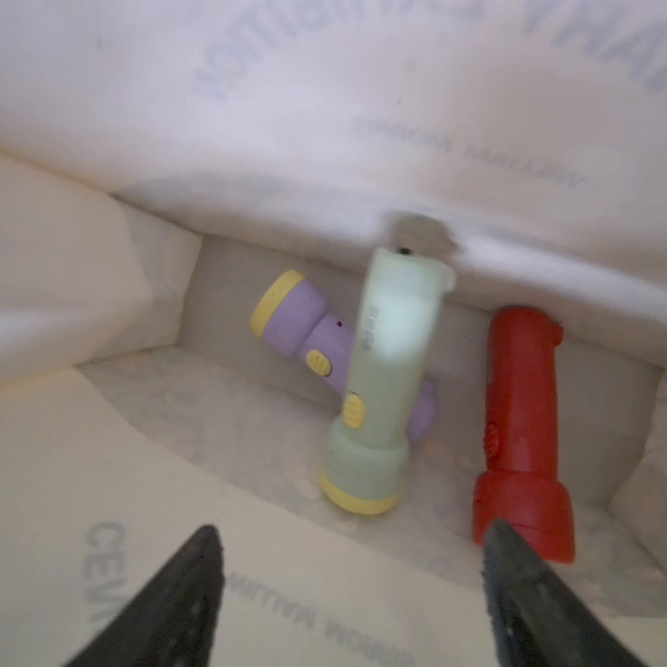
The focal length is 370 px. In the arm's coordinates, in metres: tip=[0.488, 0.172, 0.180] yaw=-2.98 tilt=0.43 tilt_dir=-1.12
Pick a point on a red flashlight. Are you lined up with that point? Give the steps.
Red flashlight: at (518, 494)
Going straight down, the gripper lands at: (377, 434)
Gap right in the image ≈ 0.066 m
Gap up in the image ≈ -0.025 m
Image right, in the arm's axes = (cos(yaw), sin(yaw)) = (cos(-2.98), sin(-2.98)) = (-0.987, -0.161)
Image up, in the arm's axes = (-sin(yaw), cos(yaw)) = (0.161, -0.987)
Move = gap right * image right + gap up * image up = 0.066 * (-0.987, -0.161) + (-0.025) * (0.161, -0.987) = (-0.069, 0.014) m
Target = tip + move = (0.488, 0.172) + (-0.069, 0.014) = (0.419, 0.186) m
Distance to move = sqrt((-0.069)^2 + 0.014^2) = 0.070 m
Lined up (within 0.02 m)? 0.070 >= 0.02, so no
